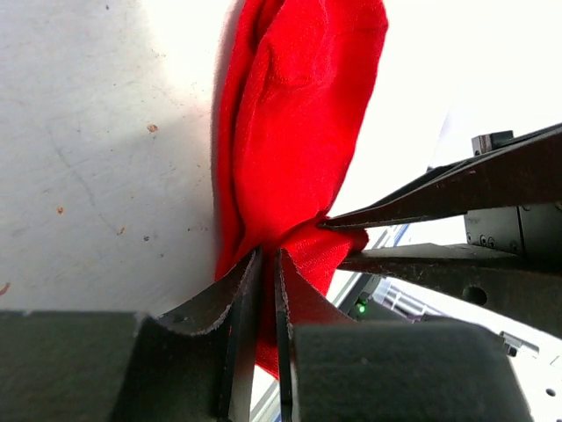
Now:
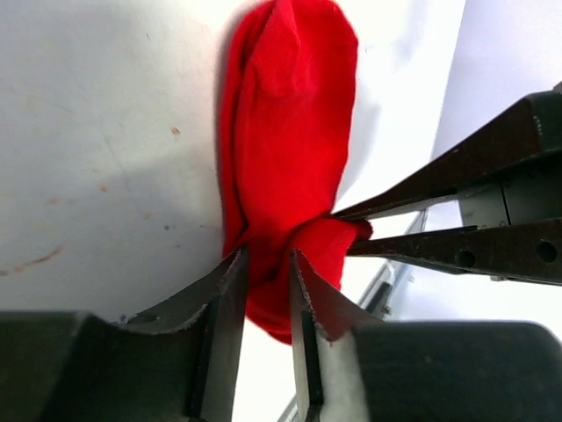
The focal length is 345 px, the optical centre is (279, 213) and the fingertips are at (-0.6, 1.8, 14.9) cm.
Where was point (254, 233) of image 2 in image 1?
[252, 237]
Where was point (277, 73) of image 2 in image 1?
[296, 56]
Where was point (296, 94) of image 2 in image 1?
[313, 82]
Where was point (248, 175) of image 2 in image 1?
[246, 172]
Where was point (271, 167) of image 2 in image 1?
[275, 159]
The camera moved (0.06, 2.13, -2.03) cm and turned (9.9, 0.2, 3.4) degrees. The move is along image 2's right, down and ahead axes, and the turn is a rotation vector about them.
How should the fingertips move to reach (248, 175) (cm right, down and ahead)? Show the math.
Same point in image 1: (246, 172)
Lens distortion: small
With the camera's turn undone = (246, 172) rotated by (-9.9, -0.2, -3.4) degrees = (244, 234)
Shift in y = 234 - 175 = 59 px
Pixels from centre = 234 - 213 = 21 px
Depth = (focal length * move down - pixels from centre * move ahead) / shift = (345 * 2.13 - 21 * (-2.03)) / 59 = (734.85 - (-42.63)) / 59 = 777.48 / 59 = 13.2 cm
Right of the camera = (x - centre x) * depth / focal length = (248 - 279) * 13.2 / 345 = -1.2 cm
Down from the camera = (y - centre y) * depth / focal length = (175 - 213) * 13.2 / 345 = -1.5 cm
From the fingertips = (right, down, depth) - fingertips = (-1.2, -1.5, 13.2) - (-0.6, 1.8, 14.9) = (-0.6, -3.3, -1.7) cm
Would closing now pinch that exact spot? no
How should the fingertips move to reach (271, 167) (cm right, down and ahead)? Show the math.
Same point in image 1: (275, 159)
Lens distortion: small
With the camera's turn undone = (275, 159) rotated by (-9.9, -0.2, -3.4) degrees = (272, 219)
Shift in y = 219 - 167 = 52 px
Pixels from centre = 219 - 213 = 6 px
Depth = (focal length * move down - pixels from centre * move ahead) / shift = (345 * 2.13 - 6 * (-2.03)) / 52 = (734.85 - (-12.18)) / 52 = 747.03 / 52 = 14.4 cm
Right of the camera = (x - centre x) * depth / focal length = (271 - 279) * 14.4 / 345 = -0.3 cm
Down from the camera = (y - centre y) * depth / focal length = (167 - 213) * 14.4 / 345 = -1.9 cm
From the fingertips = (right, down, depth) - fingertips = (-0.3, -1.9, 14.4) - (-0.6, 1.8, 14.9) = (0.3, -3.7, -0.5) cm
Would closing now pinch that exact spot? no
